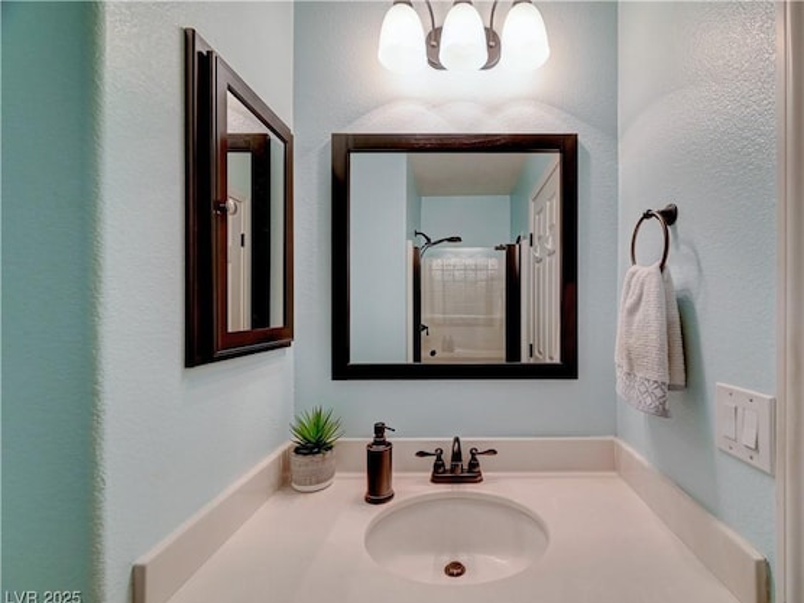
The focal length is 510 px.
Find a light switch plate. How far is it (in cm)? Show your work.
Pixel: (746, 425)
Opposite edges: (729, 385), (768, 473)
Apparent span = sqrt((768 - 729)^2 + (473 - 385)^2) = 96 px
True span: about 14.5 cm
Distance from the camera = focal length * true span / apparent span = 510 * 14.5 / 96 = 77.0 cm
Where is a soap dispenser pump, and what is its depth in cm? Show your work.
Pixel: (379, 466)
Opposite edges: (378, 503), (379, 421)
Apparent span = sqrt((379 - 378)^2 + (503 - 421)^2) = 82 px
True span: about 17.8 cm
Distance from the camera = focal length * true span / apparent span = 510 * 17.8 / 82 = 110.7 cm
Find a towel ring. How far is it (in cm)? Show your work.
Pixel: (665, 221)
Opposite edges: (635, 263), (668, 204)
Apparent span = sqrt((668 - 635)^2 + (263 - 204)^2) = 68 px
True span: about 13.2 cm
Distance from the camera = focal length * true span / apparent span = 510 * 13.2 / 68 = 99.0 cm
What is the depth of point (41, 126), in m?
0.680
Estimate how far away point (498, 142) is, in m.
1.263
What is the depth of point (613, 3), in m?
1.275
